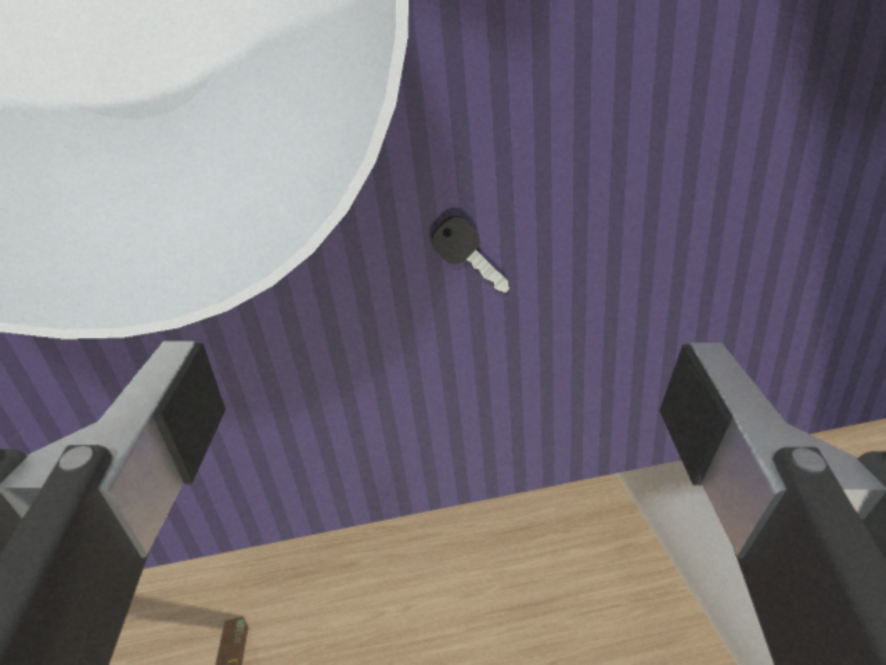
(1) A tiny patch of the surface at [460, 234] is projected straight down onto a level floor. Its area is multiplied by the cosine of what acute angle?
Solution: ~0 degrees
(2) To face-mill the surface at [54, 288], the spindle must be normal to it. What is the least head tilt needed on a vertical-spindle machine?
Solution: ~67 degrees
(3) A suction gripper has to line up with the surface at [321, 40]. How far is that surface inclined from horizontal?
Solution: ~47 degrees
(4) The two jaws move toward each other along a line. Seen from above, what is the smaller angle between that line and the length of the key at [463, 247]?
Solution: ~46 degrees
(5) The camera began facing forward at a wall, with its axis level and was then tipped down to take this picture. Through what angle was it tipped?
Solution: ~61 degrees
